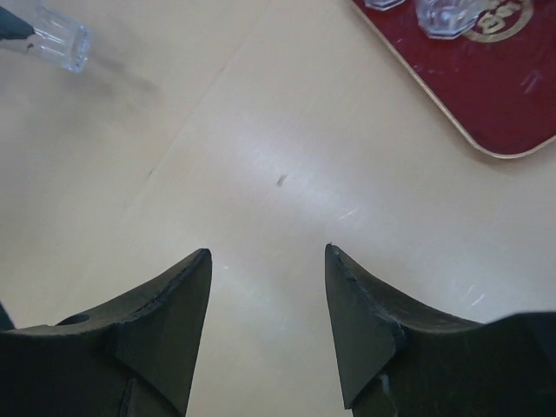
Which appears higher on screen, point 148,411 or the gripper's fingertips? the gripper's fingertips
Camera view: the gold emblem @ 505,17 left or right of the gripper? right
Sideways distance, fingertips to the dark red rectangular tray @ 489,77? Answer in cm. right by 17.4 centimetres
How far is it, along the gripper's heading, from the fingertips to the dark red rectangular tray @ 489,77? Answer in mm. 174 millimetres
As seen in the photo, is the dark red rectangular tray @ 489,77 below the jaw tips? no
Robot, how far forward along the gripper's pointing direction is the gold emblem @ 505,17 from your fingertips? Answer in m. 0.217 metres
